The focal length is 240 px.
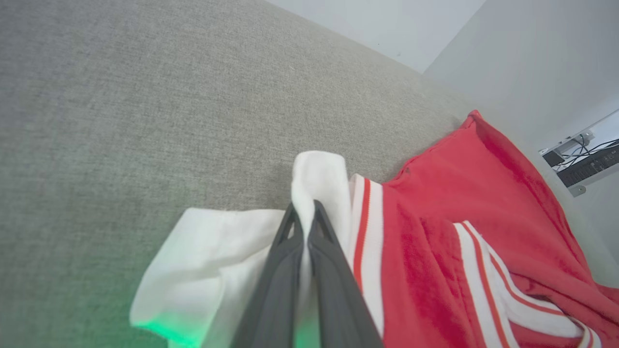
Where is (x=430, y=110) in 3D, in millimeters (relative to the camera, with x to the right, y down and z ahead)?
(134, -59, 258)

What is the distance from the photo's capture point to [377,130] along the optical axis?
0.618 feet

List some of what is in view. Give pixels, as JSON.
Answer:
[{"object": "white sleeve", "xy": [319, 179]}]

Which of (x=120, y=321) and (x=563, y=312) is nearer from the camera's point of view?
(x=120, y=321)

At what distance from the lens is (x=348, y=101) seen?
7.67 inches

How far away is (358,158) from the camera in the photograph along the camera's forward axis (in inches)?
6.26

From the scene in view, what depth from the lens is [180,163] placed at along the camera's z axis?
0.351ft

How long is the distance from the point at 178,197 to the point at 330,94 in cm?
13.6

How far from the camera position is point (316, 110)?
0.557 ft

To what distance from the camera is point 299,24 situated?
25.0 centimetres

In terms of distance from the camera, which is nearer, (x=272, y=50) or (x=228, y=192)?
(x=228, y=192)

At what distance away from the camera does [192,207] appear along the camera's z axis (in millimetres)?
99

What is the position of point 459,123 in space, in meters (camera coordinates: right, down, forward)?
(0.175, -0.046, 0.271)

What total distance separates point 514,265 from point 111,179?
0.239m

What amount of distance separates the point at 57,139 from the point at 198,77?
75mm

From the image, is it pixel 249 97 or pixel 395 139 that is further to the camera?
pixel 395 139

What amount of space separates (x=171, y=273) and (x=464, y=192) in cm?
19.4

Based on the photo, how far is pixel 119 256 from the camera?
0.081 metres
